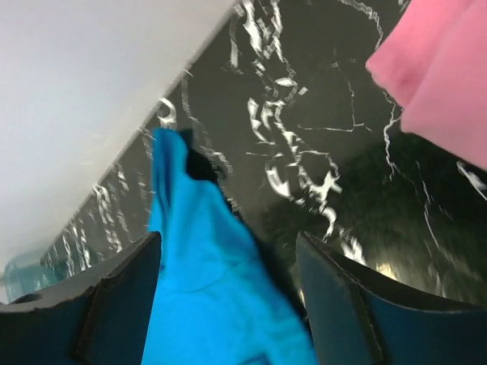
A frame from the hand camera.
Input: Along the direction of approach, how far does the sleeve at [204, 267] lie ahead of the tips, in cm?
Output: About 6.1 centimetres.
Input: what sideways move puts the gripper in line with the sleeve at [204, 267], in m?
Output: It comes to 0.023 metres left.
